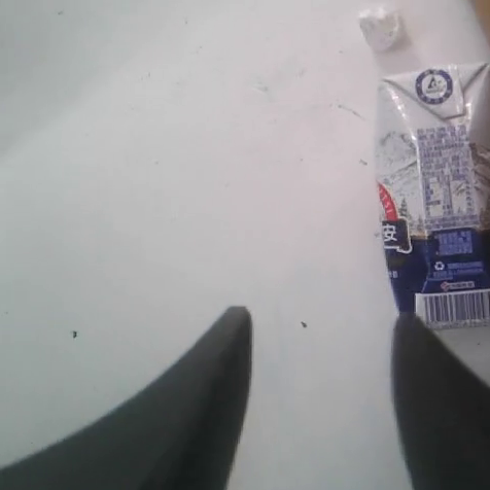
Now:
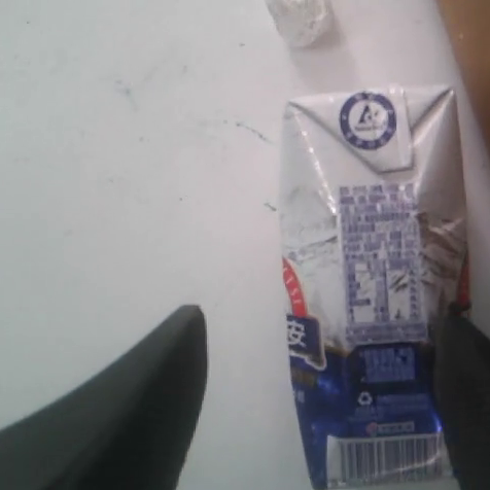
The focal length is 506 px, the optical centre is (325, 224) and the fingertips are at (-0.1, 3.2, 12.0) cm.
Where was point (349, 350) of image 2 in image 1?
[427, 234]
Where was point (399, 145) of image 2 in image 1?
[455, 100]
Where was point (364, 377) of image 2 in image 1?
[438, 251]
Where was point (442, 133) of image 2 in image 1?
[483, 92]
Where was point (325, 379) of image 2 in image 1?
[411, 258]
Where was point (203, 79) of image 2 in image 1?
[314, 77]
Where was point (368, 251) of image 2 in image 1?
[437, 169]
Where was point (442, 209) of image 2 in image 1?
[486, 142]
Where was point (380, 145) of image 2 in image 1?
[442, 101]
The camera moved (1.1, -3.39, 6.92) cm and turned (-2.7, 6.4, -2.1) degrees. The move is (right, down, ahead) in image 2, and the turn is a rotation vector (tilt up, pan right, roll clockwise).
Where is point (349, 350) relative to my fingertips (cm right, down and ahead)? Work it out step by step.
In image 1: (427, 234)
Lens distortion: small
Without the rotation = (427, 234) rotated by (2.7, -6.4, 2.1) degrees = (369, 213)
Disparity in y = 213 - 350 = -137 px
Pixels from centre = 213 - 224 = -11 px
Depth = (focal length * move down - pixels from centre * move ahead) / disparity = (506 * (-3.39) - (-11) * 6.92) / (-137) = (-1715.34 - (-76.12)) / (-137) = -1639.22 / (-137) = 12.0 cm
Right of the camera = (x - centre x) * depth / focal length = (349 - 325) * 12.0 / 506 = 0.6 cm
Down from the camera = (y - centre y) * depth / focal length = (350 - 224) * 12.0 / 506 = 3.0 cm
Offset = (right, down, depth) - fingertips = (0.6, 3.0, 12.0) - (-0.1, 3.2, 12.0) = (0.7, -0.2, 0.0) cm
Is that point where the fingertips would close? yes
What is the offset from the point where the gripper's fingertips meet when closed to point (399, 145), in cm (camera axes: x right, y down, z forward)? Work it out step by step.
In image 1: (455, 100)
Lens distortion: small
Without the rotation = (455, 100) rotated by (2.7, -6.4, 2.1) degrees = (402, 81)
Disparity in y = 81 - 145 = -64 px
Pixels from centre = 81 - 224 = -143 px
Depth = (focal length * move down - pixels from centre * move ahead) / disparity = (506 * (-3.39) - (-143) * 6.92) / (-64) = (-1715.34 - (-989.56)) / (-64) = -725.78 / (-64) = 11.3 cm
Right of the camera = (x - centre x) * depth / focal length = (399 - 325) * 11.3 / 506 = 1.7 cm
Down from the camera = (y - centre y) * depth / focal length = (145 - 224) * 11.3 / 506 = -1.8 cm
Offset = (right, down, depth) - fingertips = (1.7, -1.8, 11.3) - (-0.1, 3.2, 12.0) = (1.8, -5.0, -0.7) cm
Is that point where the fingertips would close? no
